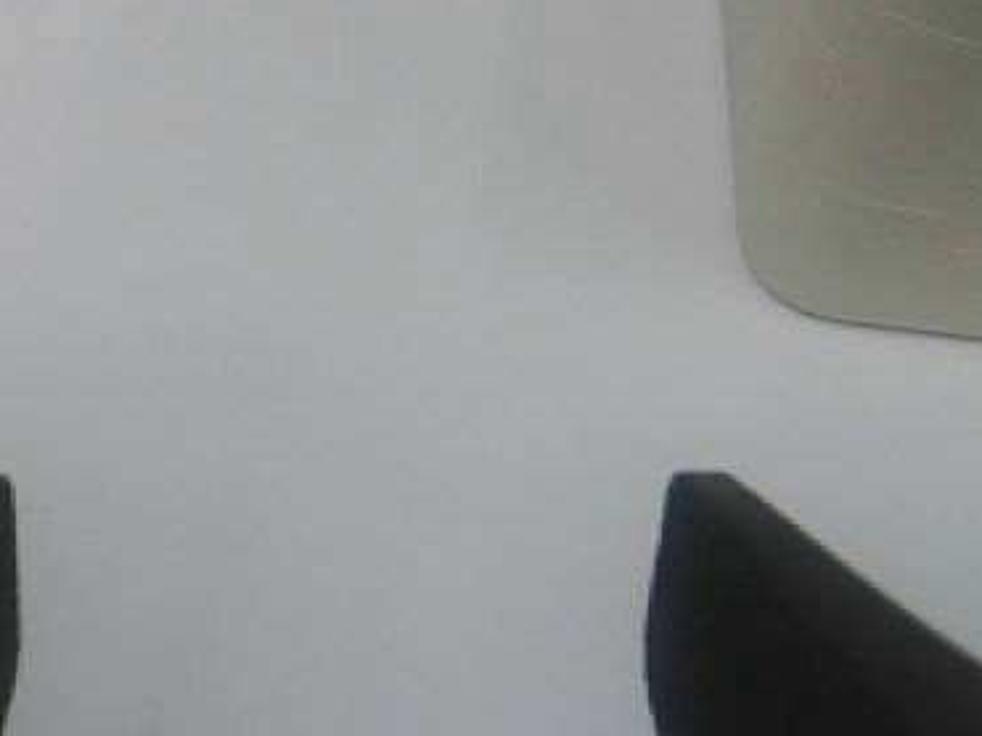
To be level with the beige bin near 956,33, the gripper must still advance 0.22 meters.
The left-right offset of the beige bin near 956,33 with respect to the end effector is 0.16 meters to the right.
